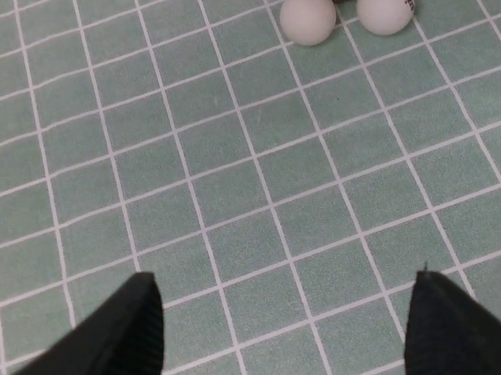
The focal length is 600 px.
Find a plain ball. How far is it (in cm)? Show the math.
Position in the image: (308, 10)
Edges: (280, 16), (336, 16)
Span in the image = 336 - 280 = 56 px
Real span: about 3.9 cm
Depth = focal length * real span / span in the image = 600 * 3.9 / 56 = 41.8 cm
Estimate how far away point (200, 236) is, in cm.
38.8
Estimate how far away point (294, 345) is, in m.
0.35
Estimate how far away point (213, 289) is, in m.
0.37
